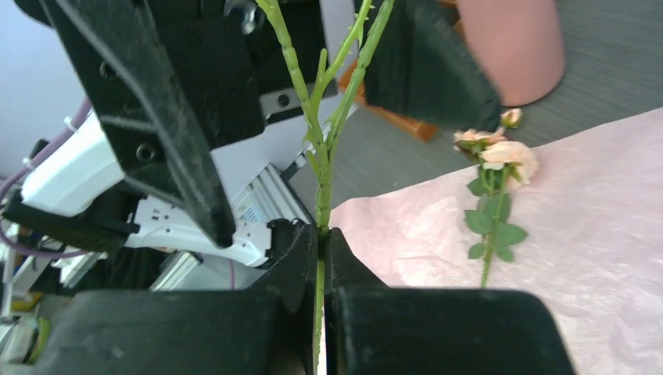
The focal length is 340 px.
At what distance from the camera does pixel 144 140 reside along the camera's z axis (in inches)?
4.95

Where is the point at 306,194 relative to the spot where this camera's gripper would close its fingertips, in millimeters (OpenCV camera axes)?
(-44, -11, 601)

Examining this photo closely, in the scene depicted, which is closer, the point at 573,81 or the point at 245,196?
the point at 573,81

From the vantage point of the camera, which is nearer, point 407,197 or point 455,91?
point 455,91

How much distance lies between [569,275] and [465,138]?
0.230m

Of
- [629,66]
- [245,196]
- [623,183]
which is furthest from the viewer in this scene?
[245,196]

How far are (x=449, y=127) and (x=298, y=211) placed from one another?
2.060 feet

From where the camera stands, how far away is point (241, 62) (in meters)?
0.141

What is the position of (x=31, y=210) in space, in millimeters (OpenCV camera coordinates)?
(-304, 19, 344)

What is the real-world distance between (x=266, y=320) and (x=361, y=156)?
0.673m

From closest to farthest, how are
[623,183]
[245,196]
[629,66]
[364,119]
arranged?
[623,183] < [629,66] < [364,119] < [245,196]

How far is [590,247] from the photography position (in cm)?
42.1

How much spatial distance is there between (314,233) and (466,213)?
1.444ft

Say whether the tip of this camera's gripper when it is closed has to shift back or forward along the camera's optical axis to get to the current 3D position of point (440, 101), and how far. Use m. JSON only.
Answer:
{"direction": "back", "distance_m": 0.030}

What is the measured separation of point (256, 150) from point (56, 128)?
0.386 metres

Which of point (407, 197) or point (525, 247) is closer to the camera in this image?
point (525, 247)

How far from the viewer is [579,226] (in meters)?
0.436

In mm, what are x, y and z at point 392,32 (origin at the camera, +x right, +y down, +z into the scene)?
(25, -62, 131)

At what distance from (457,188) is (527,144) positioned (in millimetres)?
121

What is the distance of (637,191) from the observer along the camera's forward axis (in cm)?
41.6

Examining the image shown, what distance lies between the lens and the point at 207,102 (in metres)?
0.140

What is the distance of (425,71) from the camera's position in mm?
121

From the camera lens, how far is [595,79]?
0.498 metres

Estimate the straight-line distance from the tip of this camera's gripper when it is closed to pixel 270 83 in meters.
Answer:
0.076

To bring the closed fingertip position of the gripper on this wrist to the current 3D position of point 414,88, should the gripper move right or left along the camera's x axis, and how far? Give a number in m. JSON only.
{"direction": "right", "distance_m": 0.037}

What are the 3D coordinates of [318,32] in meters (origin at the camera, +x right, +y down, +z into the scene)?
(-0.004, -0.077, 0.163)

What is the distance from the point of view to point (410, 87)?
0.433 feet
